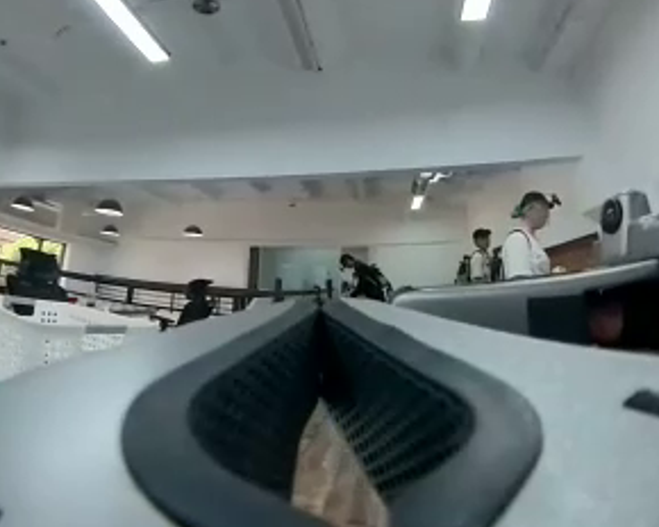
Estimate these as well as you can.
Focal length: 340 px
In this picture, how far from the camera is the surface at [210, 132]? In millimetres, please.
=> 3563 millimetres
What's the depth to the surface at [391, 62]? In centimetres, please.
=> 323.9 centimetres
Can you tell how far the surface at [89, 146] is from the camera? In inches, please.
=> 150.8 inches
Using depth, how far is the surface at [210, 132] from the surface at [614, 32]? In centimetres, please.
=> 434.4 centimetres
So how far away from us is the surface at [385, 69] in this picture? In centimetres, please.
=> 325.4 centimetres
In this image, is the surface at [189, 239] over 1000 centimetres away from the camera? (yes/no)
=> No
